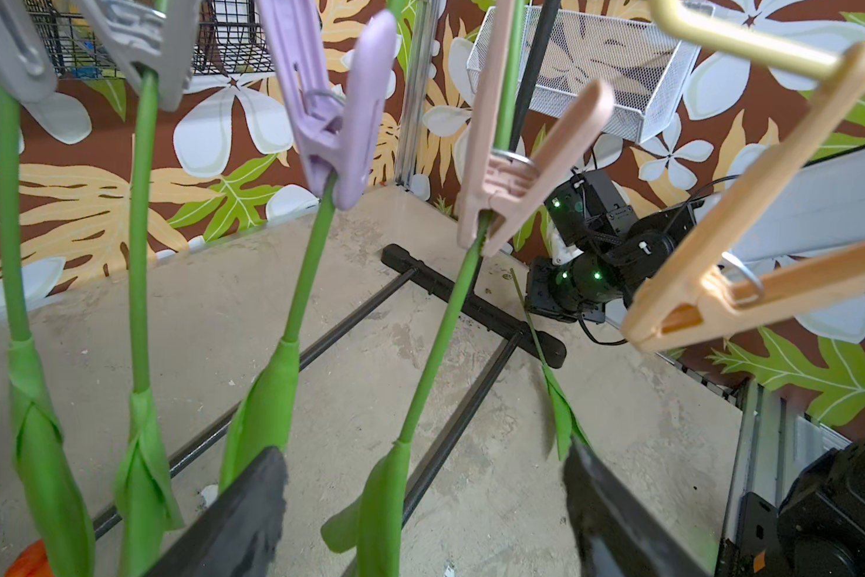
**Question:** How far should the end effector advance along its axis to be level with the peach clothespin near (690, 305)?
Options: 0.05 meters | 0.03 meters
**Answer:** 0.03 meters

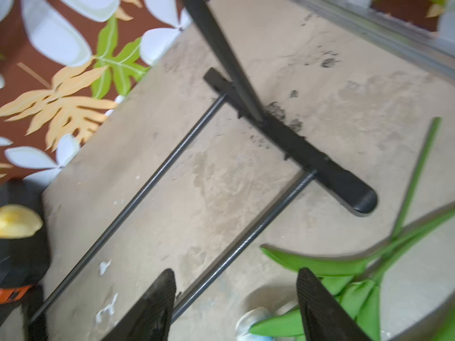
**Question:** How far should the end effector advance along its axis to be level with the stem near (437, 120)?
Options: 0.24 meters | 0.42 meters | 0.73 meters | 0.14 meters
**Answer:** 0.14 meters

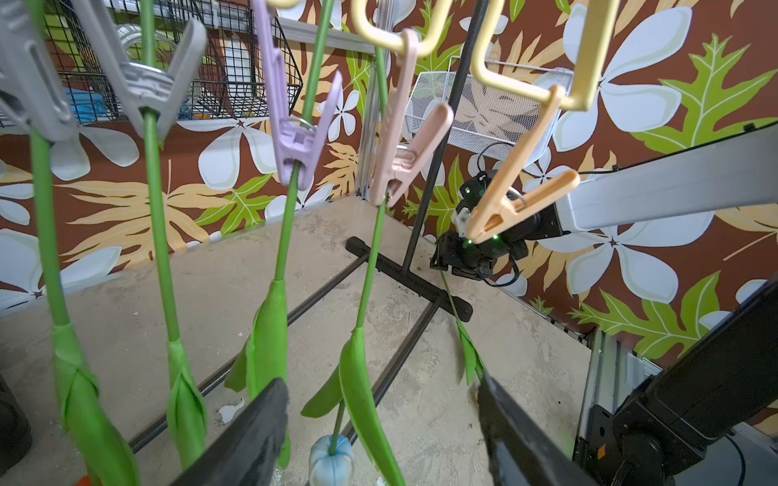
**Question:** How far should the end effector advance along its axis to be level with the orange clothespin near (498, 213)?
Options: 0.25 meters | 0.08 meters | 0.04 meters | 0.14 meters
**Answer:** 0.08 meters

